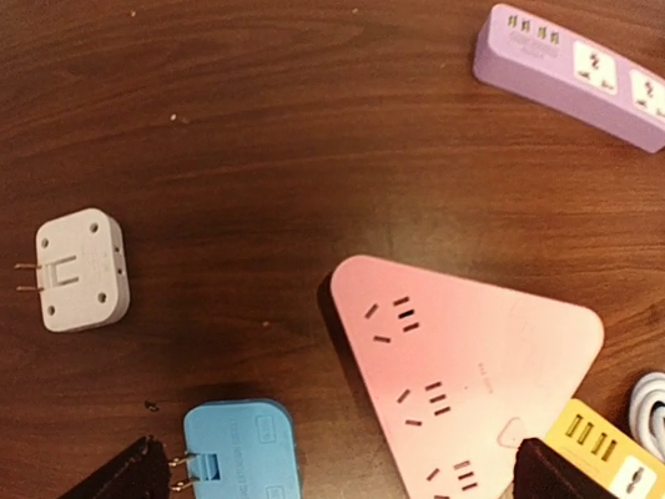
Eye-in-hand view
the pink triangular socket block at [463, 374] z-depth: 17.8cm
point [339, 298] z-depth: 19.1cm
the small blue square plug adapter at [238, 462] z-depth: 18.7cm
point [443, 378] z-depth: 17.9cm
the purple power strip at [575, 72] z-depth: 22.3cm
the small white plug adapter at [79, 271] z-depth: 20.4cm
